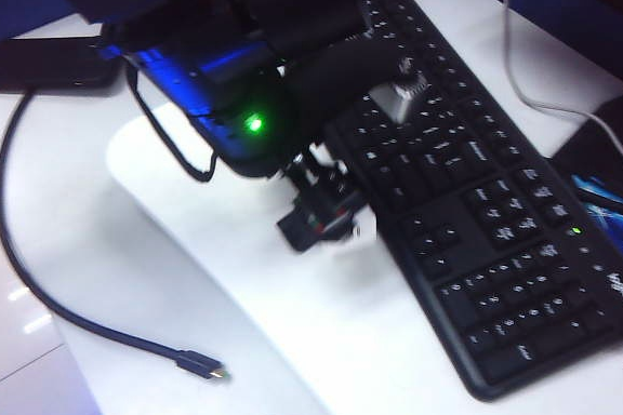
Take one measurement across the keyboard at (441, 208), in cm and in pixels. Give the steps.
True size ~ 15.2 cm
Edge pixels: (390, 250), (528, 140)
Size in pixels = sqrt((528 - 390)**2 + (250 - 140)**2) = 176 px
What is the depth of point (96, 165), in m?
0.497
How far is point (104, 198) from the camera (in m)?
0.474
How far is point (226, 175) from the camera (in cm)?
44.6
